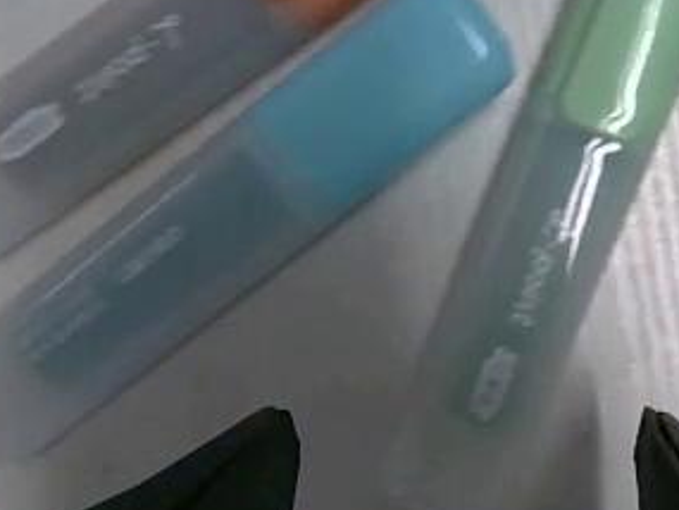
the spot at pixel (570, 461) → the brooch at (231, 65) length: Not in the image.
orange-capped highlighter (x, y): (220, 8)
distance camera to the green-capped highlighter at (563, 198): 15.7 cm.
